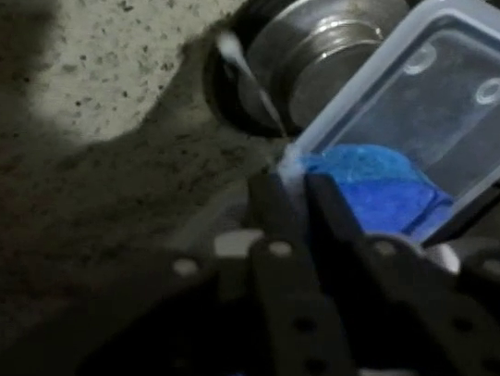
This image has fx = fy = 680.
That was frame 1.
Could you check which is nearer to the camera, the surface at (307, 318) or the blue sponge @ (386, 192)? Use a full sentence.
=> Of the surface at (307, 318) and the blue sponge @ (386, 192), the shallower in depth is the surface at (307, 318).
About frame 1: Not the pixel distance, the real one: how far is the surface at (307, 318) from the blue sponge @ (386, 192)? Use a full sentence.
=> The vector from the surface at (307, 318) to the blue sponge @ (386, 192) has a length of 8.8 cm.
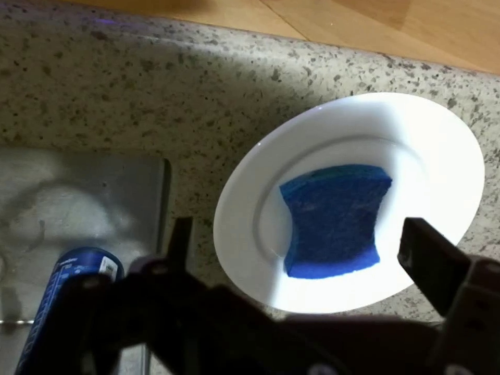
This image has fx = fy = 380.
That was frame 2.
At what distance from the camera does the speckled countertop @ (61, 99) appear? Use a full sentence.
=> Relative to the camera, the speckled countertop @ (61, 99) sits at a depth of 23.6 cm.
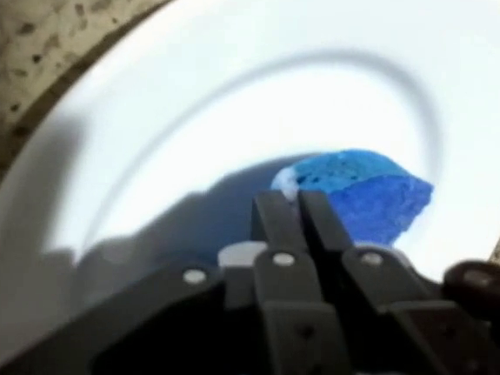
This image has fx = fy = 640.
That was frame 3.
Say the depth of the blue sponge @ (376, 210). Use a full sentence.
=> The blue sponge @ (376, 210) sits 19.7 cm from the camera.
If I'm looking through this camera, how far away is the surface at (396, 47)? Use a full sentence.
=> The surface at (396, 47) lies at roughly 19.5 cm from the camera.
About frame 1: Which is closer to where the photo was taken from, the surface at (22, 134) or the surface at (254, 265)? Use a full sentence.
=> Checking the surface at (22, 134) against the surface at (254, 265), the one with less depth is the surface at (254, 265).
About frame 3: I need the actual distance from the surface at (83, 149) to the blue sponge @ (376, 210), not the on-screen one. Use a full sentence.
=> The distance separating the surface at (83, 149) and the blue sponge @ (376, 210) is roughly 9.2 cm.
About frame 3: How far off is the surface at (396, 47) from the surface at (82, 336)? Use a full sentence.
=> The surface at (82, 336) and the surface at (396, 47) are 13.4 cm apart.
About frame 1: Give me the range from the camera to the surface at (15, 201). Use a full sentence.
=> The surface at (15, 201) has a depth from the camera of 26.1 cm.
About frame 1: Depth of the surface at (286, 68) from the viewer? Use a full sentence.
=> From where the picture was taken, the surface at (286, 68) is about 24.2 cm away.
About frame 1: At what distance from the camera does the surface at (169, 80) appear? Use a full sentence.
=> The depth of the surface at (169, 80) is 24.2 cm.
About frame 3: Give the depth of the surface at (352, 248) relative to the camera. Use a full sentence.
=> Seen from the camera, the surface at (352, 248) lies at a depth of 13.5 cm.
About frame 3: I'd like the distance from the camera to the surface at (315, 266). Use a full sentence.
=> Along the camera's viewing axis, the surface at (315, 266) is 13.7 cm out.
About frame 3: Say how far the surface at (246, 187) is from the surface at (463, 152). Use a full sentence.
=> A string stretched from the surface at (246, 187) to the surface at (463, 152) would measure 9.4 cm.
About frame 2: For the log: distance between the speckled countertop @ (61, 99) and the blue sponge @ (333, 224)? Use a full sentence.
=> The distance of the speckled countertop @ (61, 99) from the blue sponge @ (333, 224) is about 22.7 cm.
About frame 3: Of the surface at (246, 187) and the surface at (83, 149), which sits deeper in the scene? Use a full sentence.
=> Of the surface at (246, 187) and the surface at (83, 149), the one farther from the camera is the surface at (246, 187).
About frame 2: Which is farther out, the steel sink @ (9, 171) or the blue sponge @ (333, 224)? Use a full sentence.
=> Of the steel sink @ (9, 171) and the blue sponge @ (333, 224), the more remote from the camera is the steel sink.
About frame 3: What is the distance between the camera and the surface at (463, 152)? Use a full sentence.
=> The surface at (463, 152) is at a depth of 24.9 cm.
